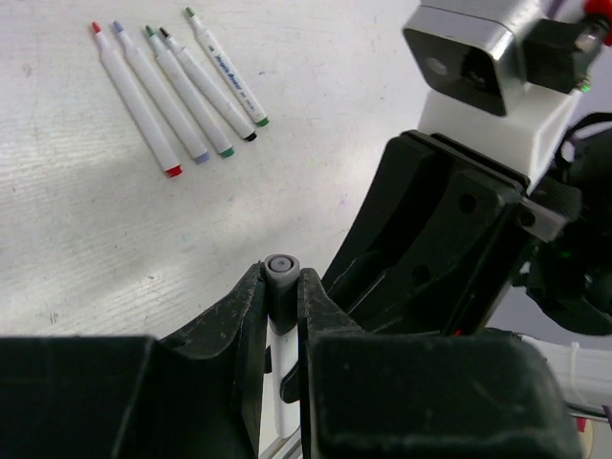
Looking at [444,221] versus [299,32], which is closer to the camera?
[444,221]

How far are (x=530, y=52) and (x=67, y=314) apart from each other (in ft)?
0.90

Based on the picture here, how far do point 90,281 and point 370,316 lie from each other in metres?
0.19

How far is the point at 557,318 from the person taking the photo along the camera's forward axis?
238 mm

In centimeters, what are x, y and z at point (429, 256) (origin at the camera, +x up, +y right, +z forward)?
(-0.9, 5.2, 14.8)

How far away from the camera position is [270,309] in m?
0.14

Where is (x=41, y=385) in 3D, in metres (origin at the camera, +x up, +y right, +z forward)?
(-0.013, -0.022, 0.032)

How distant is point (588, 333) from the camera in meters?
0.23

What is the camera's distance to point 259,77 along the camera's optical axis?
359 mm

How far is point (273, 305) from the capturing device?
0.13 metres

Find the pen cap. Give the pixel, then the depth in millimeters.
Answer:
(281, 271), 129 millimeters

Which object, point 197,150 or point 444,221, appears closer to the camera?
point 444,221

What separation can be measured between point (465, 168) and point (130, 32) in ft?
0.83

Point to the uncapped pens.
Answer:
(182, 91)

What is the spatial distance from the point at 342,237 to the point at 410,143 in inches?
11.53

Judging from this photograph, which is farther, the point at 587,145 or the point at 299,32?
the point at 299,32

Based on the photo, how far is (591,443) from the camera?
59.3cm

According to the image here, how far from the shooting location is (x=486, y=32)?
0.391 ft

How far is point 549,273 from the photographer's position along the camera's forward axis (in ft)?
0.75
